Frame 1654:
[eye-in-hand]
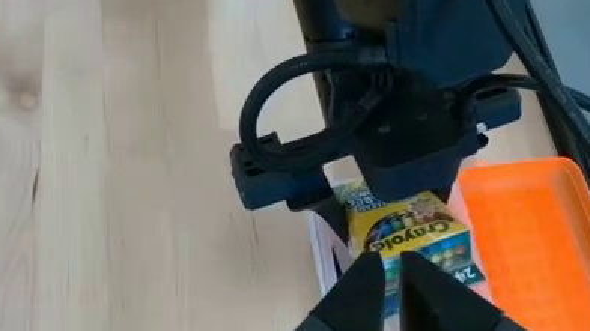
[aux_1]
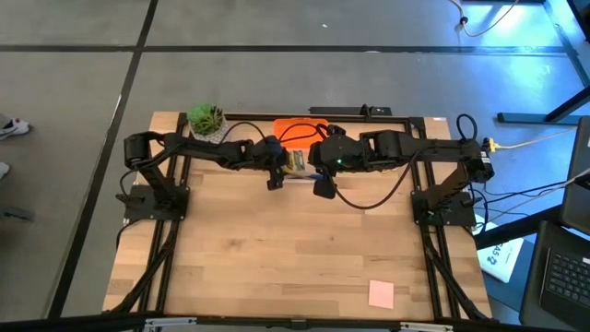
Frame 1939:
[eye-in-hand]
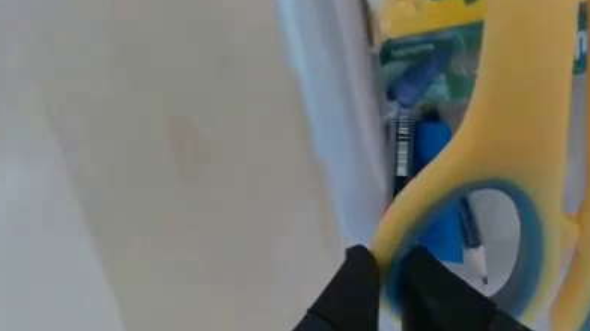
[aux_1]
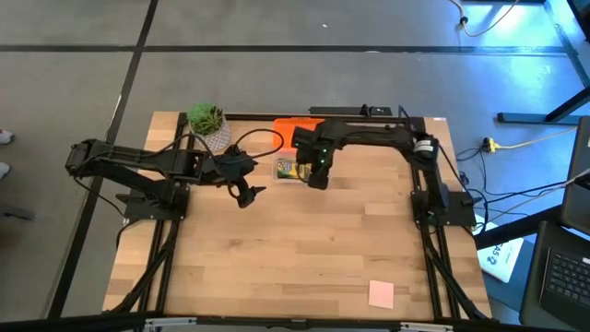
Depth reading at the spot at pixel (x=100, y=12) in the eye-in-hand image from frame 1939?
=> Approx. 17.8 centimeters.
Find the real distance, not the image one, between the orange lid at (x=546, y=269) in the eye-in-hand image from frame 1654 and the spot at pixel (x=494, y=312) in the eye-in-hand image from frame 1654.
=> Approx. 41.7 centimeters.
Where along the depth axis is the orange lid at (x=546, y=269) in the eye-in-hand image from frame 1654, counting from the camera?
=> Approx. 42.8 centimeters.
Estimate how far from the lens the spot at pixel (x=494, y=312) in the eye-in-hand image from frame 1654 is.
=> Approx. 7.2 centimeters.
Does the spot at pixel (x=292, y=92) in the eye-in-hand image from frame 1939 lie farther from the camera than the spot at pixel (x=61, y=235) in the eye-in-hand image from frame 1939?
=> No.
